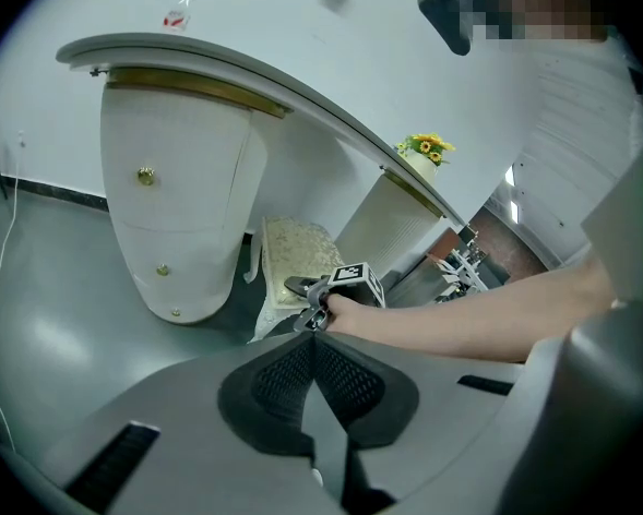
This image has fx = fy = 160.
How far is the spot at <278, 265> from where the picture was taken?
It's 429 millimeters away.
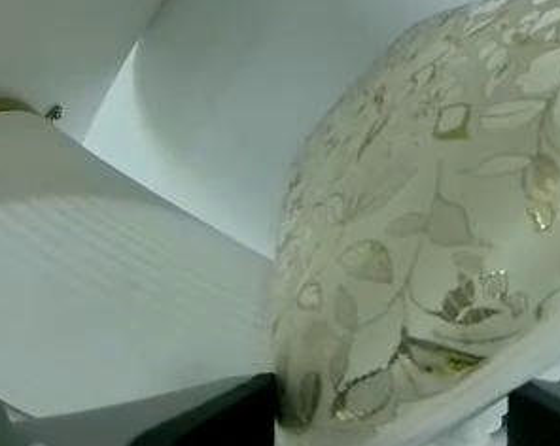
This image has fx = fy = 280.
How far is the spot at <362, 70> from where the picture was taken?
It's 426 millimeters away.
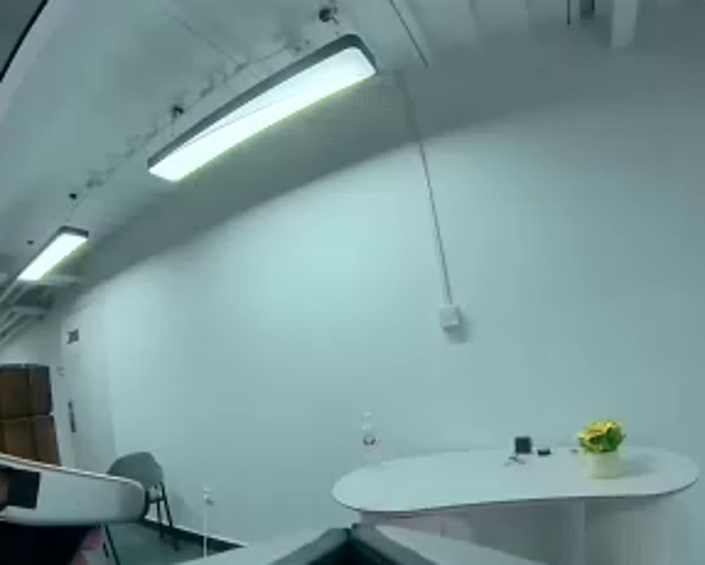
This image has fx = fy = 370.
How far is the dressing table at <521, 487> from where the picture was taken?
It's 930 millimeters away.
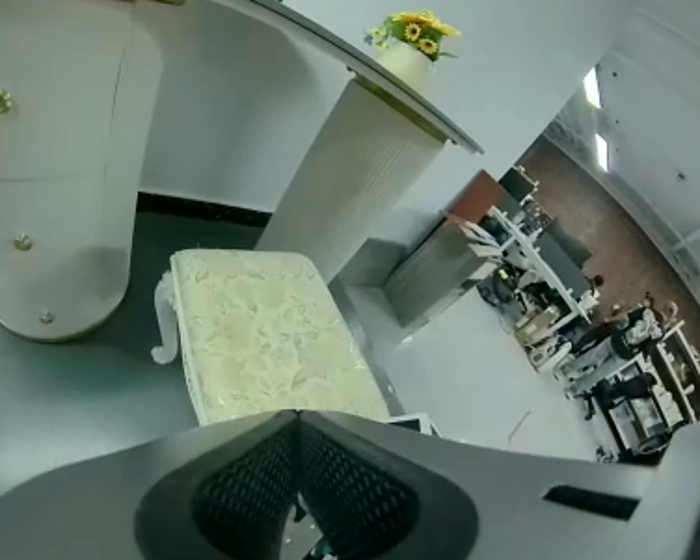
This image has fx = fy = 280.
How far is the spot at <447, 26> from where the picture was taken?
It's 434 millimeters away.
